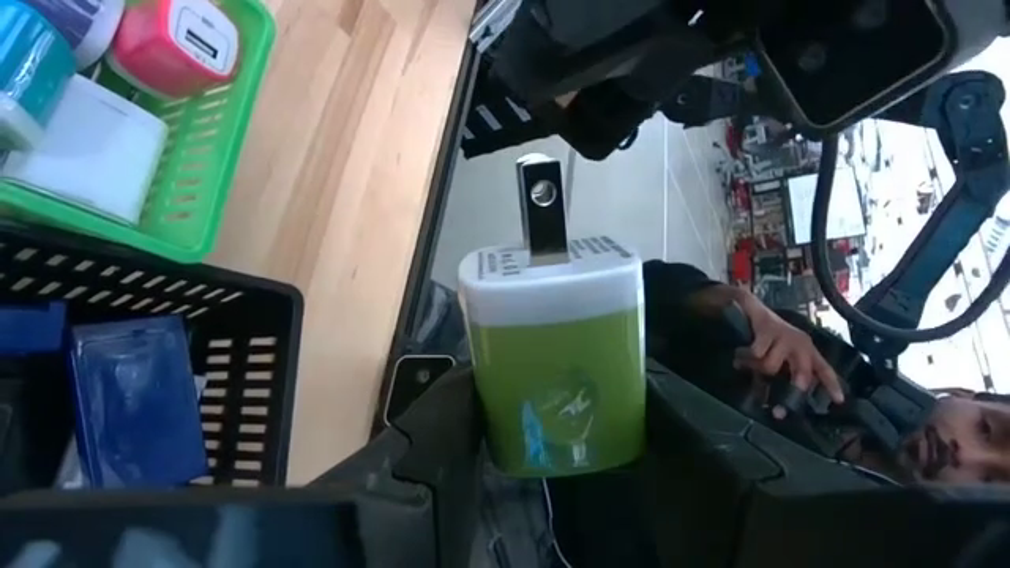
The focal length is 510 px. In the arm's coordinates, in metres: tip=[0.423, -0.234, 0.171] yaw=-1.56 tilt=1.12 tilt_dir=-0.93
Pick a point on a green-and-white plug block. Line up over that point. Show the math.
Green-and-white plug block: at (556, 362)
Where the gripper would land: (186, 387)
Error right in the image ≈ -0.029 m, ignoring height (the point only appears right of the landing spot because of the viewpoint)
Error up in the image ≈ 0.001 m
Image right, in the arm's axes = (cos(yaw), sin(yaw)) = (cos(-1.56), sin(-1.56)) = (0.011, -1.000)
Image up, in the arm's axes = (-sin(yaw), cos(yaw)) = (1.000, 0.011)
Move = error right × image right + error up × image up = -0.029 × (0.011, -1.000) + 0.001 × (1.000, 0.011) = (0.001, 0.029) m
Goal = tip + move = (0.423, -0.234) + (0.001, 0.029) = (0.424, -0.205) m
Length of the move = √(0.001² + 0.029²) = 0.029 m
Lined up to begin with (within 0.02 m)? 0.029 ≥ 0.02, so no
